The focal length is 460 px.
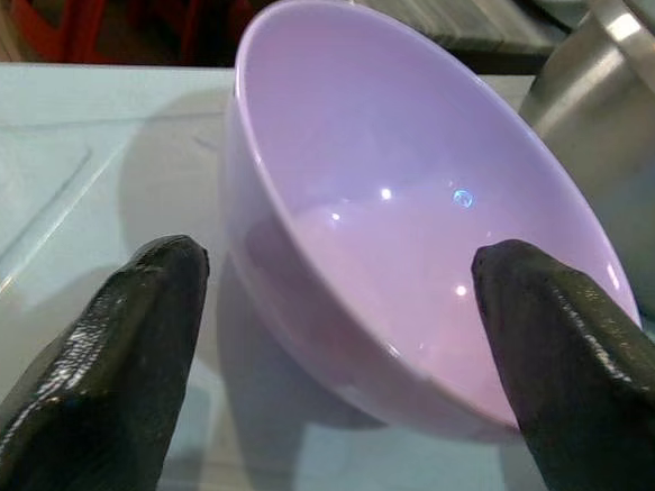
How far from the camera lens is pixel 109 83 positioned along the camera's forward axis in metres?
0.164

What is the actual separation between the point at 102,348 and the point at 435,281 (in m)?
0.145

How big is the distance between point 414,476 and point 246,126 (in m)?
0.118

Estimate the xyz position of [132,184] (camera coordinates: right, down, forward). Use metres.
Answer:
(-0.063, -0.020, 0.147)

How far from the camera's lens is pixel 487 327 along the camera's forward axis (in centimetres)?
9.6

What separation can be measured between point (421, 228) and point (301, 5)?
0.329ft

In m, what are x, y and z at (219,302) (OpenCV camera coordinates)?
(-0.033, 0.017, 0.139)

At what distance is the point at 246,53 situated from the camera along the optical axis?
0.368ft

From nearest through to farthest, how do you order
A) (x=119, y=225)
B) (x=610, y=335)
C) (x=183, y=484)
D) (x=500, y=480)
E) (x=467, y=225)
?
1. (x=610, y=335)
2. (x=183, y=484)
3. (x=119, y=225)
4. (x=500, y=480)
5. (x=467, y=225)

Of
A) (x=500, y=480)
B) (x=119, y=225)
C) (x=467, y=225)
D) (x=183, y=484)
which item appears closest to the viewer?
(x=183, y=484)

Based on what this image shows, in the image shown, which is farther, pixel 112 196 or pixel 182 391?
pixel 112 196

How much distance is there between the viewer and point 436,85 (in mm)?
176

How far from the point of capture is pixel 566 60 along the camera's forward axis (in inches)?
11.59

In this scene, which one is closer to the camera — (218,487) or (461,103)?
(218,487)

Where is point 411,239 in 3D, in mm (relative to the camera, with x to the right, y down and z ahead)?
(35, -2, 191)

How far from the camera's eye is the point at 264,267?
0.329ft

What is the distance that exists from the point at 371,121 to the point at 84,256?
11.2cm

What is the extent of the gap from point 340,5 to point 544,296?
11.1 cm

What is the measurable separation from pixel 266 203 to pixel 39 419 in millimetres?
50

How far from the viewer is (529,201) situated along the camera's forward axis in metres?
0.187

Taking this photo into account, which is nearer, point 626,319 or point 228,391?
point 626,319

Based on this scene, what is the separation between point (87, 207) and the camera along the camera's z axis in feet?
0.440

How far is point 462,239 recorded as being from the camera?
0.626 ft
